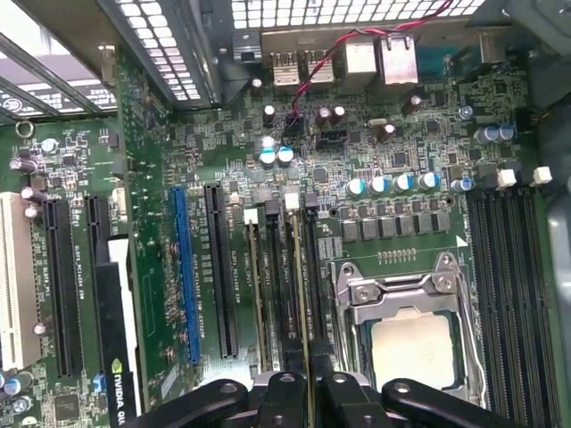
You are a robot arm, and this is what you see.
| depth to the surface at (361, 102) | 19.7 cm. |
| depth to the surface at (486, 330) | 19.4 cm. |
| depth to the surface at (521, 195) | 19.5 cm. |
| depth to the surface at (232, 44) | 16.4 cm. |
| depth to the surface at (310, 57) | 17.9 cm. |
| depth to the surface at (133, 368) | 11.7 cm. |
